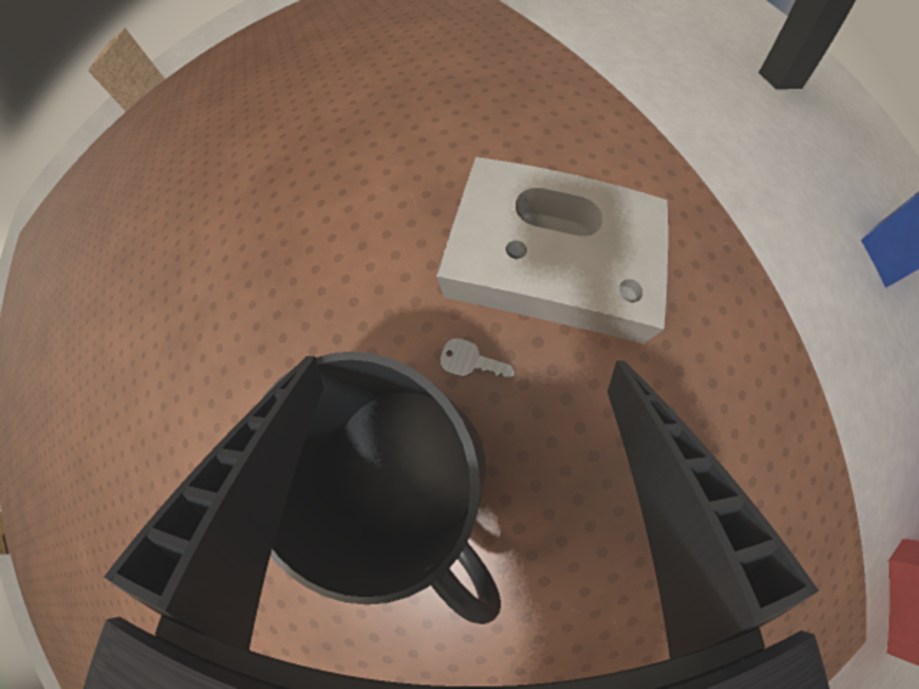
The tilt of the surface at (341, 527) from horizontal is 90 degrees.
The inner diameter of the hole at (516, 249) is 1 cm.
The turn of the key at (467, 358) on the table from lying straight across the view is 19 degrees.
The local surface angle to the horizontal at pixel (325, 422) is 90 degrees.
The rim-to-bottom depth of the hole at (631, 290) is 1 cm.
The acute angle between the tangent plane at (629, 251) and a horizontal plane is 0 degrees.
